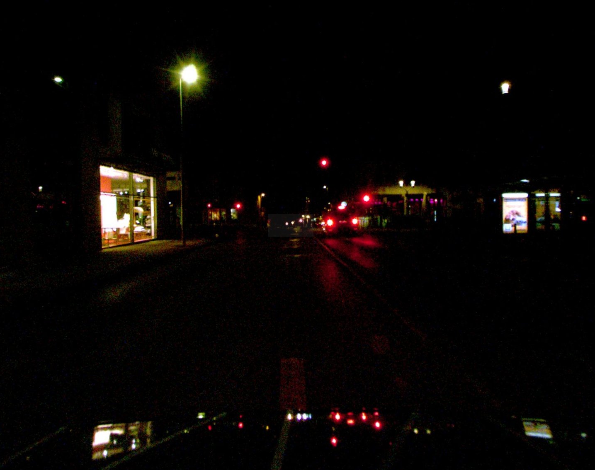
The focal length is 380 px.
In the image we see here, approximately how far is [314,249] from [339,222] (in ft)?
22.3

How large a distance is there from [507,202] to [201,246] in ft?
48.4

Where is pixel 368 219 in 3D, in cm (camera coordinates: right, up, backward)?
(764, 173, -4101)

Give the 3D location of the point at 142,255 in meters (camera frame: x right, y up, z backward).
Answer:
(-6.00, -0.79, -14.51)

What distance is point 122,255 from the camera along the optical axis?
47.3ft

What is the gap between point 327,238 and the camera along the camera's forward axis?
24.2m

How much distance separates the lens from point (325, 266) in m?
11.7

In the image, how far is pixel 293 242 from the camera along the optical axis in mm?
21259

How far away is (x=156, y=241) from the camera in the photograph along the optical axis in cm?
2118

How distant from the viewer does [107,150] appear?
15.9m

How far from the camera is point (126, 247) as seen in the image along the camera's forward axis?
17.5 metres

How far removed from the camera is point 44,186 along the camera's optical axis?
14.0m

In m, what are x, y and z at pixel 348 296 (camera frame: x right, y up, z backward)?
(0.98, -1.20, -7.43)

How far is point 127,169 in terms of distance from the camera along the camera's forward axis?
1766 cm
